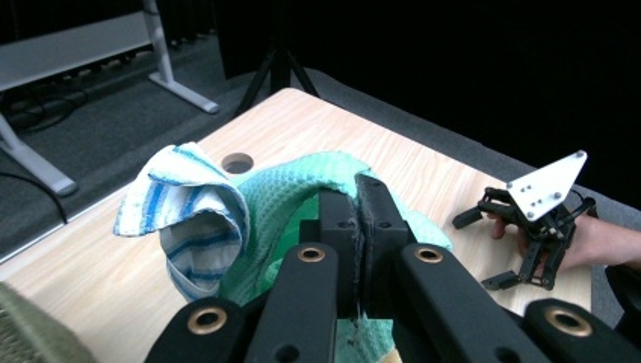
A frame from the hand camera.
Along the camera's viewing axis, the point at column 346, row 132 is 24.1 inches out.
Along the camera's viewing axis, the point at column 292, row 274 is 2.5 inches out.
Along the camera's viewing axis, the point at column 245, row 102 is 64.3 inches out.
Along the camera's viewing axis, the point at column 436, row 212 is 19.6 inches out.
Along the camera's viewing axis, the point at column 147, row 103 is 67.6 inches out.
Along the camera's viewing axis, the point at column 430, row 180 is 21.5 inches out.
